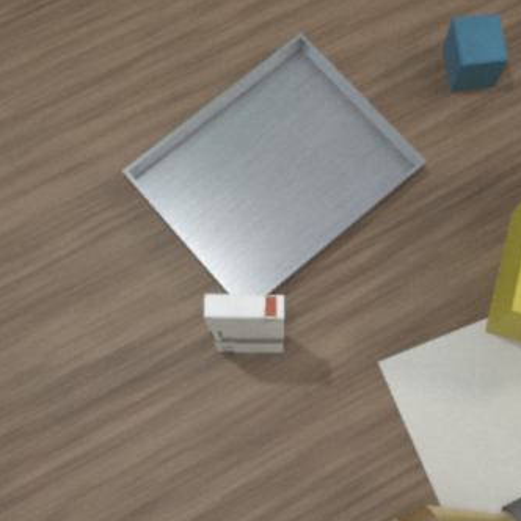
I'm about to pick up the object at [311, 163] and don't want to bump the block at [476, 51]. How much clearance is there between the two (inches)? 1.9 in
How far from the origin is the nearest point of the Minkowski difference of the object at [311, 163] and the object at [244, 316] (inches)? 0.4 in
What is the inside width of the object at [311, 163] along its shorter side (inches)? 4.2 in
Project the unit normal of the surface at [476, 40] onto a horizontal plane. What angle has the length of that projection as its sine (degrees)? 0 degrees
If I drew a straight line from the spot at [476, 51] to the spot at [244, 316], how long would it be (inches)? 8.6 in
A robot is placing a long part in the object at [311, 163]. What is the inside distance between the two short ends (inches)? 5.2 in
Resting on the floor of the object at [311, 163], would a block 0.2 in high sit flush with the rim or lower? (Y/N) Y
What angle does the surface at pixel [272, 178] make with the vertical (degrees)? 90 degrees
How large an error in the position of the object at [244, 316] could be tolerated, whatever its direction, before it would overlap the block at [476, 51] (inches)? 7.1 in
